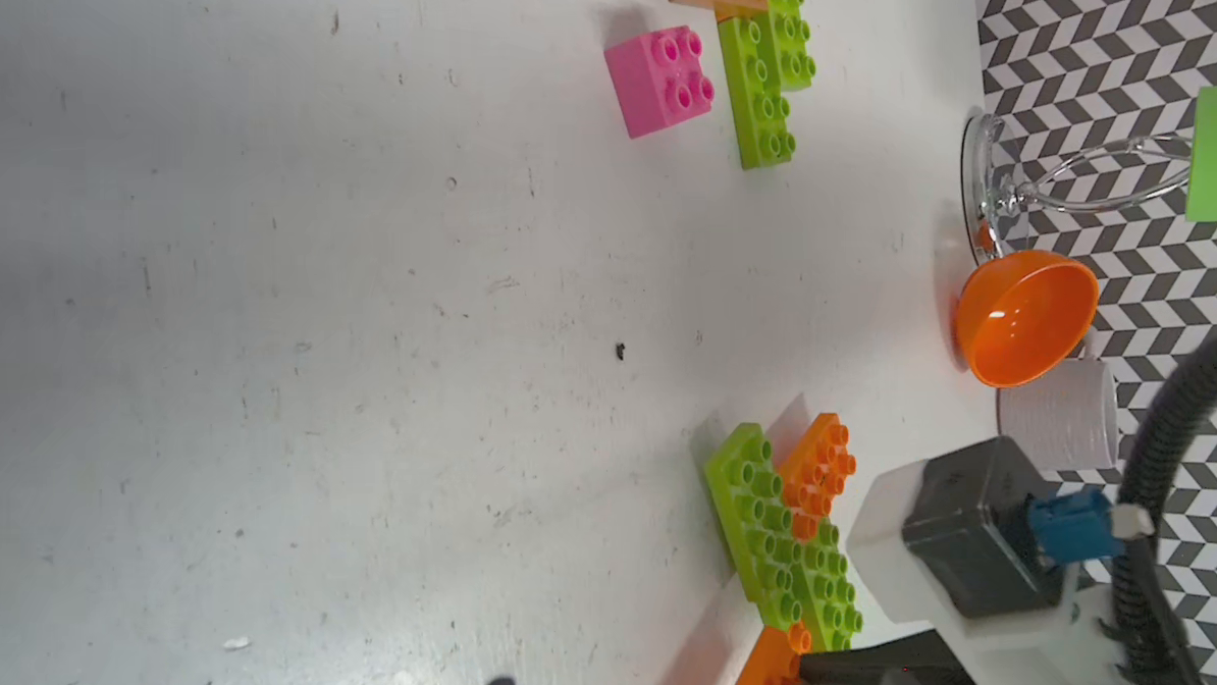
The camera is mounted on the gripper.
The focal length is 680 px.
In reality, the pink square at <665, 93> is 3.4 cm wide.
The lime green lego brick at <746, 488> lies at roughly 28.2 cm from the camera.
